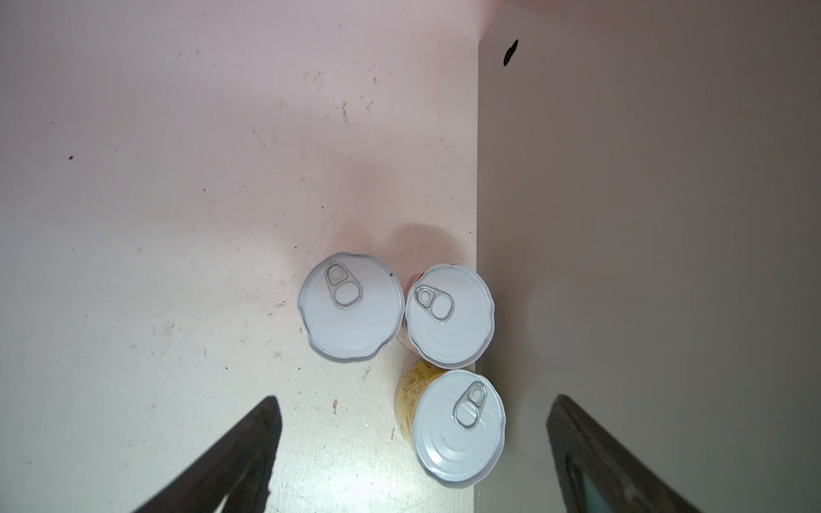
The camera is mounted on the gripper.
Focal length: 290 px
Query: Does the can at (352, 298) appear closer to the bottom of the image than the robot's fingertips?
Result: no
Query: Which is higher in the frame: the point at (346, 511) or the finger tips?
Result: the finger tips
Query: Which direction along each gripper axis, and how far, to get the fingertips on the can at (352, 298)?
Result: 4.2 centimetres left, 3.3 centimetres down, 11.0 centimetres forward
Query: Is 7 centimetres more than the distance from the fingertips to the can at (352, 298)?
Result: no
